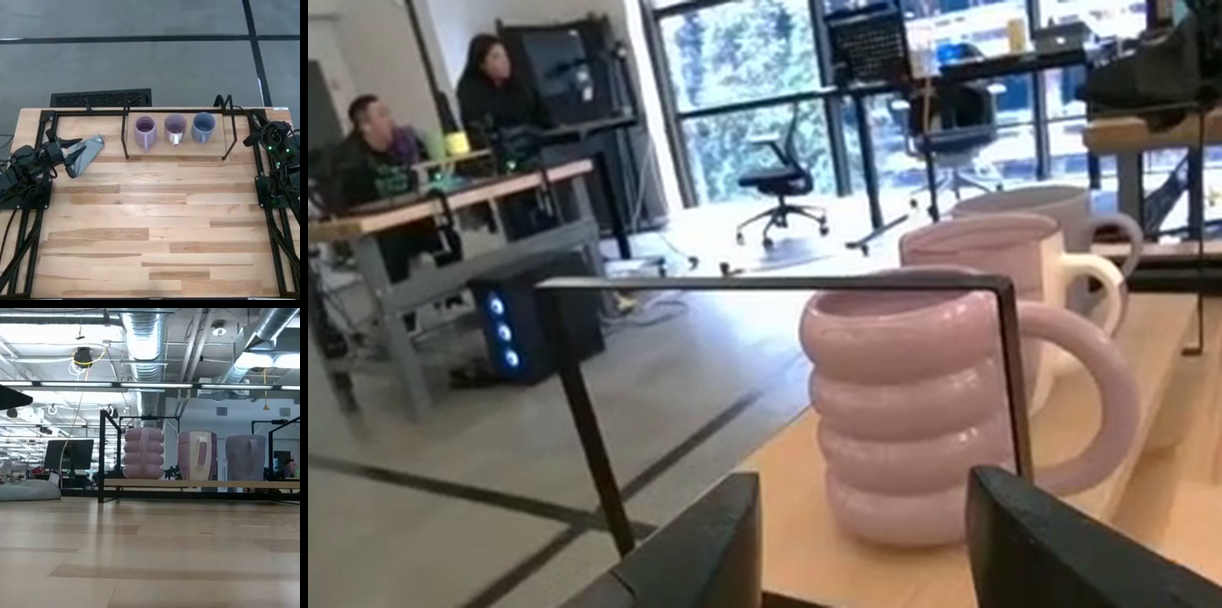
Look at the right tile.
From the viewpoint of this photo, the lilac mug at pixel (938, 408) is 12.1 inches away.
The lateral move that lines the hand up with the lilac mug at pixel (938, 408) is 1.9 inches right.
